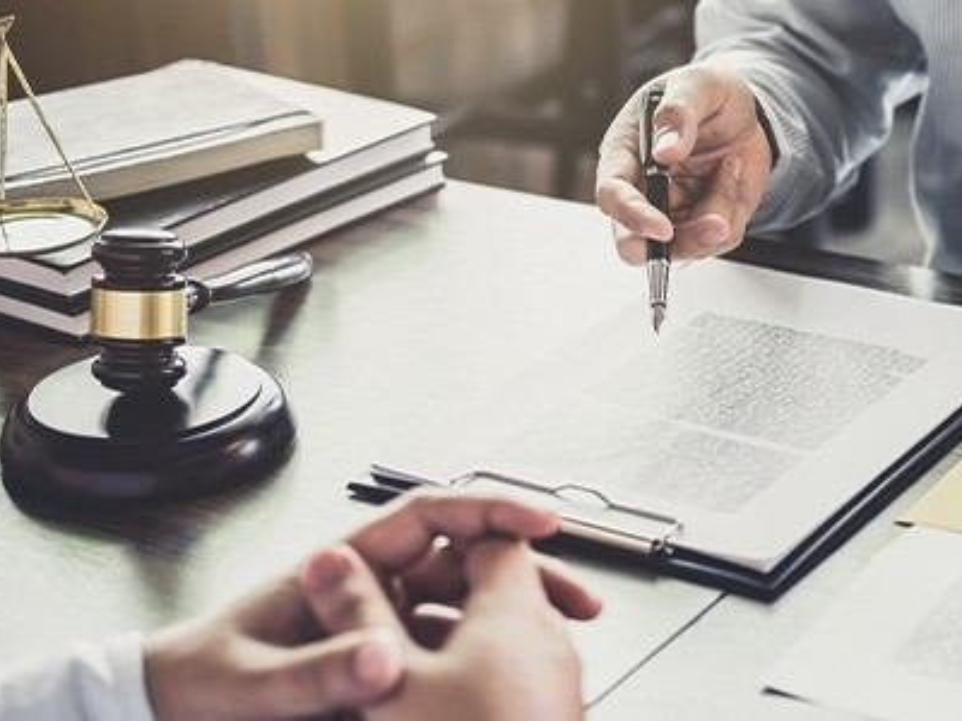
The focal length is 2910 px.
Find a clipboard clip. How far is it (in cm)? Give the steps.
Location: (556, 498)
Edges: (371, 467), (679, 534)
Size in pixels = √((679 - 371)² + (534 - 467)²) = 315 px
Physical size ≈ 14.6 cm
Depth = focal length · physical size / size in pixels = 2910 · 14.6 / 315 = 134.9 cm
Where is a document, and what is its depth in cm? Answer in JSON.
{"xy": [739, 402], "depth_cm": 146.1}
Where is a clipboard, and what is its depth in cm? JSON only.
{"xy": [657, 529], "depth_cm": 133.8}
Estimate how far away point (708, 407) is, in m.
1.457
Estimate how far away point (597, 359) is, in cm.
152.4
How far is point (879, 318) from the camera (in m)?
1.569
